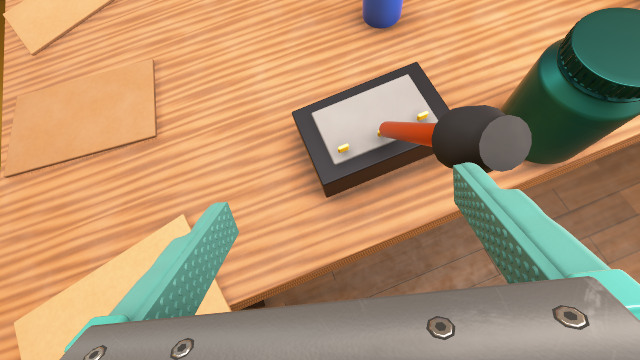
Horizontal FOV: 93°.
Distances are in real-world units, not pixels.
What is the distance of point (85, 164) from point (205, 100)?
184 mm

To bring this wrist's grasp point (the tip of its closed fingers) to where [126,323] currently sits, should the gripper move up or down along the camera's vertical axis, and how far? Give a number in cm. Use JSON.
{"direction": "down", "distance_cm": 2.3}

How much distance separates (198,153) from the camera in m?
0.40

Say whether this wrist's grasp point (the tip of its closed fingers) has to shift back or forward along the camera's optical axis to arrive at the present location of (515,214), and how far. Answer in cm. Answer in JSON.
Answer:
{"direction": "back", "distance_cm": 5.5}

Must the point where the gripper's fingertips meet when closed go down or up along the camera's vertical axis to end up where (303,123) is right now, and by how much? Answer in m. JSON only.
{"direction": "up", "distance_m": 0.075}

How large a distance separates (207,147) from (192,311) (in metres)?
0.32

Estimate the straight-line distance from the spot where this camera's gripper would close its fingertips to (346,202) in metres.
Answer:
0.20

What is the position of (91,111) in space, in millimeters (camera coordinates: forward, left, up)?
(440, 331, 99)

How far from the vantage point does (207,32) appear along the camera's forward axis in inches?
18.80

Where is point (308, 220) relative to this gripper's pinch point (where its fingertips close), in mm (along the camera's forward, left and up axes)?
(199, 22, -36)

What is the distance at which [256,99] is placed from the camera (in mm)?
421

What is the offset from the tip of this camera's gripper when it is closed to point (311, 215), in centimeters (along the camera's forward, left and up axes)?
(20.1, 1.9, -3.1)

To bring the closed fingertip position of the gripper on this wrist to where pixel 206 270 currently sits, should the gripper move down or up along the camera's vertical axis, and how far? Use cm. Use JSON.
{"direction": "down", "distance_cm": 2.7}

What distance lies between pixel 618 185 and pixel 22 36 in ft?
5.34

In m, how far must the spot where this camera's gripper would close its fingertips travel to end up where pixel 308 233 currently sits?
0.20

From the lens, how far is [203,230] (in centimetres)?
13.3

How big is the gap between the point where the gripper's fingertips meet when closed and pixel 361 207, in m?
0.20

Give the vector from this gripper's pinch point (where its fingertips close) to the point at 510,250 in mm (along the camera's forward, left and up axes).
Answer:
(-61, -48, -10)

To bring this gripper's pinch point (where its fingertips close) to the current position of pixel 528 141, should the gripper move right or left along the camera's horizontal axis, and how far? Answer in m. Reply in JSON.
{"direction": "right", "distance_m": 0.088}

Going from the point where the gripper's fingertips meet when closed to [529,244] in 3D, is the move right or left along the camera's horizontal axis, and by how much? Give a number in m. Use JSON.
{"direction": "right", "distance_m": 0.050}
